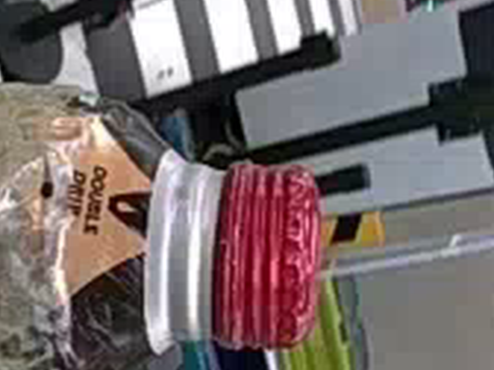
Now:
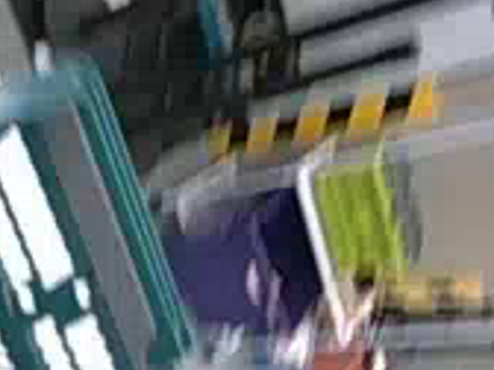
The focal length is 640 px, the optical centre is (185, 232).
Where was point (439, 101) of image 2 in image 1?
[384, 229]
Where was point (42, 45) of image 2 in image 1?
hidden
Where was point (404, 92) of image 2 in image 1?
[351, 221]
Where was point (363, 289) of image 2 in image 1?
out of view
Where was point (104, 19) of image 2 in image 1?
hidden
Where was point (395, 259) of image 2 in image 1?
out of view
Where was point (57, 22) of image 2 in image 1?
hidden
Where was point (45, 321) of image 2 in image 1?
hidden
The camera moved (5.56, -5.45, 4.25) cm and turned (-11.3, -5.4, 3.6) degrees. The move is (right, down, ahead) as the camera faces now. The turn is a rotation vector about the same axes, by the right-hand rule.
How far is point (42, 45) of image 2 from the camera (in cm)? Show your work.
In image 1: hidden, so can't triangulate
Estimated depth ≈ 176.3 cm
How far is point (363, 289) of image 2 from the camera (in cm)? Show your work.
In image 1: out of view, so can't triangulate
Estimated depth ≈ 198.4 cm
